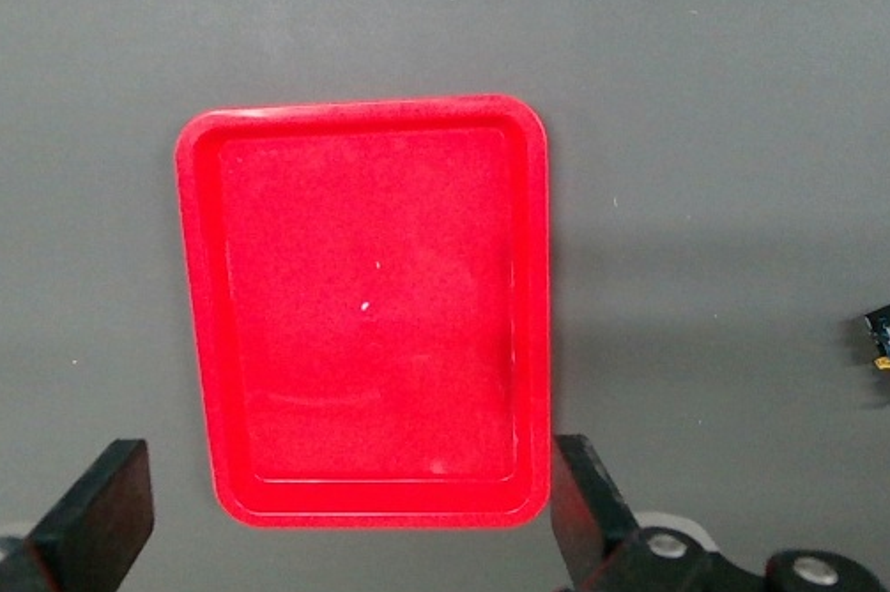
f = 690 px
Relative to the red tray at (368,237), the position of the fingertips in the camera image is lower.
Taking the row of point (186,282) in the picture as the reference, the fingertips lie below it.
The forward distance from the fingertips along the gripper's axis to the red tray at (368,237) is 36.2 cm.
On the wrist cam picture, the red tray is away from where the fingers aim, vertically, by 2.0 cm up.
